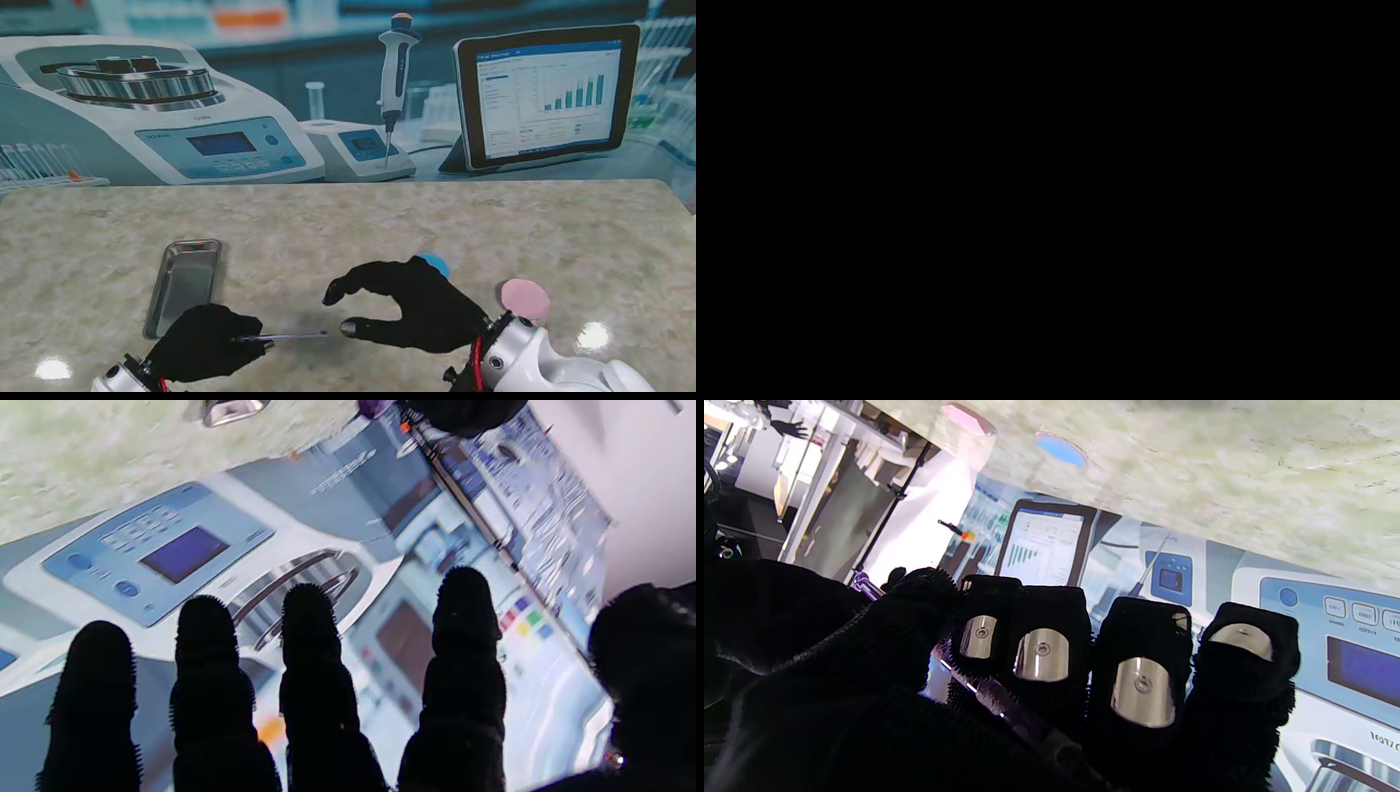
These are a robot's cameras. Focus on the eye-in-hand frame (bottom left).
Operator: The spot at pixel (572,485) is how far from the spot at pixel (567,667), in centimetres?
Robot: 199.9 cm.
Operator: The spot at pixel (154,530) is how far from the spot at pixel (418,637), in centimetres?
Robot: 60.2 cm.
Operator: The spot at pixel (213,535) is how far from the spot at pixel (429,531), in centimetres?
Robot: 69.4 cm.
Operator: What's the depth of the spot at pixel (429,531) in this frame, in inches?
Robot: 49.1 in.
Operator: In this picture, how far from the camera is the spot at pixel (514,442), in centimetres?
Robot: 251.5 cm.
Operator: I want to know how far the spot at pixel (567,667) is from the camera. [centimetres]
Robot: 139.0 cm.
